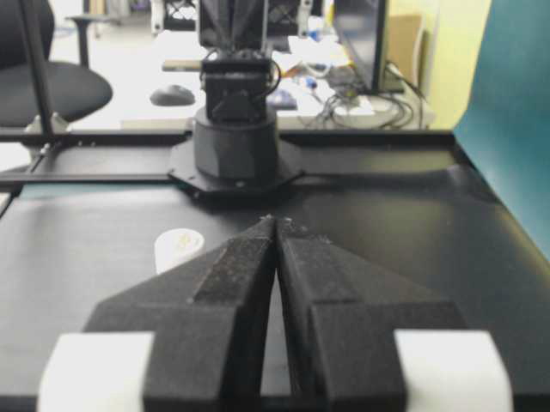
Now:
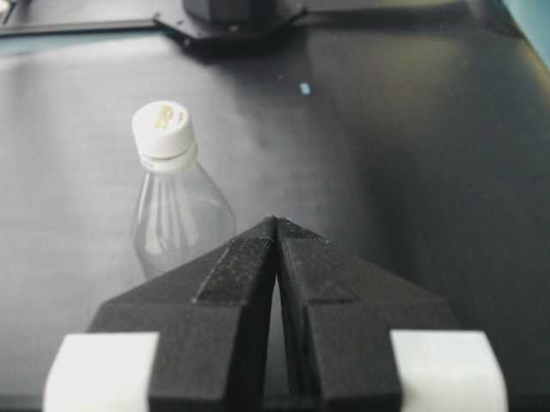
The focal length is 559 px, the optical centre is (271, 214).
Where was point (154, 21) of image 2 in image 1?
[168, 175]
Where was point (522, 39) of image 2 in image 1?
[499, 203]
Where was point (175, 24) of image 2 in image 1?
[187, 179]
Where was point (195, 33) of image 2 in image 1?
[205, 187]
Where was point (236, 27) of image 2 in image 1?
[242, 184]
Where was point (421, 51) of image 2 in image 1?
[408, 210]
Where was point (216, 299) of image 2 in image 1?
on the gripper
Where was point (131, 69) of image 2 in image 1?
[144, 215]
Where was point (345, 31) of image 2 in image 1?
[339, 191]
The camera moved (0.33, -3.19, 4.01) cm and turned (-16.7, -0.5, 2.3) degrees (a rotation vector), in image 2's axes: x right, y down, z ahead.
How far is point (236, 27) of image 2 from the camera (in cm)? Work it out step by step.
In image 1: (242, 184)
Lens distortion: small
Without the rotation = (242, 184) rotated by (16.7, 0.5, -2.3) degrees = (241, 14)
Disparity in y = 14 − 27 = -13 px
Pixels from centre = 14 − 214 = -200 px
Depth = (focal length × move down − pixels from centre × move ahead) ÷ disparity = (559 × (-3.19) − (-200) × 4.01) ÷ (-13) = (-1783.21 − (-802)) ÷ (-13) = -981.21 ÷ (-13) = 75.5 cm
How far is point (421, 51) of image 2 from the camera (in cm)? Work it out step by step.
In image 1: (408, 210)
Lens distortion: small
Without the rotation = (408, 210) rotated by (16.7, 0.5, -2.3) degrees = (416, 36)
Disparity in y = 36 − 51 = -15 px
Pixels from centre = 36 − 214 = -178 px
Depth = (focal length × move down − pixels from centre × move ahead) ÷ disparity = (559 × (-3.19) − (-178) × 4.01) ÷ (-15) = (-1783.21 − (-713.78)) ÷ (-15) = -1069.43 ÷ (-15) = 71.3 cm
